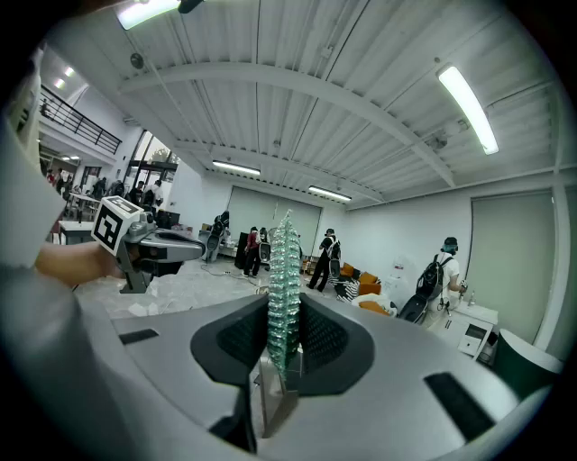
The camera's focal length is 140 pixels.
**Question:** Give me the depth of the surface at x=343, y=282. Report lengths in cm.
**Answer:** 344.4 cm

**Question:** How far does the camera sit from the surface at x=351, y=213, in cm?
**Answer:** 489.9 cm

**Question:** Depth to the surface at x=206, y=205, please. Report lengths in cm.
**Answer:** 437.6 cm

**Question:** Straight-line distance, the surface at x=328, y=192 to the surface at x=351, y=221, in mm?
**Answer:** 2167 mm

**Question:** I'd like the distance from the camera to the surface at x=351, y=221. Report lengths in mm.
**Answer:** 4815 mm

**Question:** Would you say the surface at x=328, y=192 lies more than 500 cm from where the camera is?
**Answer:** No

